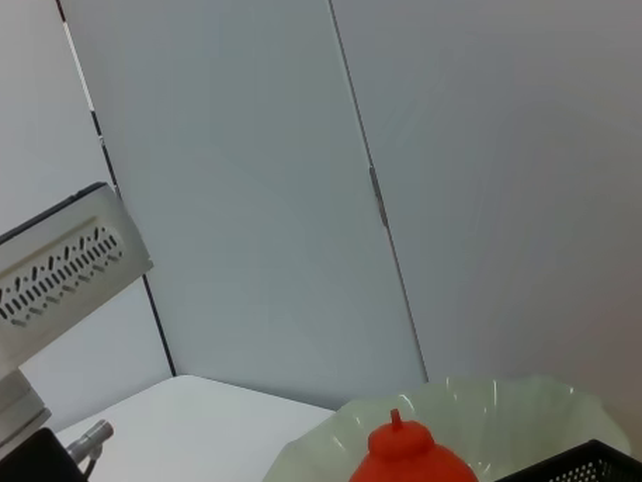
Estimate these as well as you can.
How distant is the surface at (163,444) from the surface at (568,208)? about 0.45 m
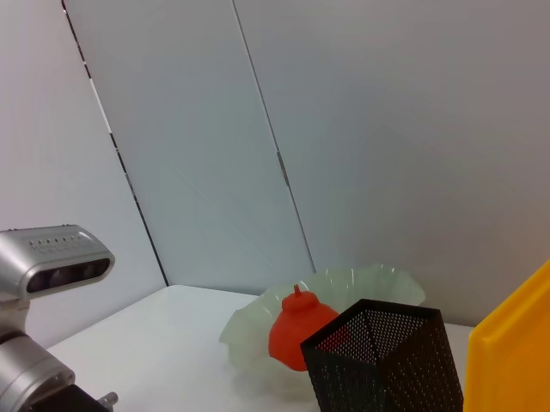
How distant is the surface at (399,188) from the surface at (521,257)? about 0.14 m
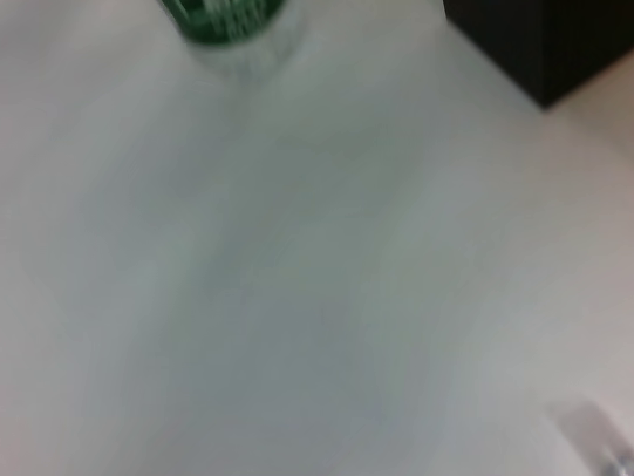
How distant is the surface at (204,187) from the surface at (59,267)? about 0.08 m
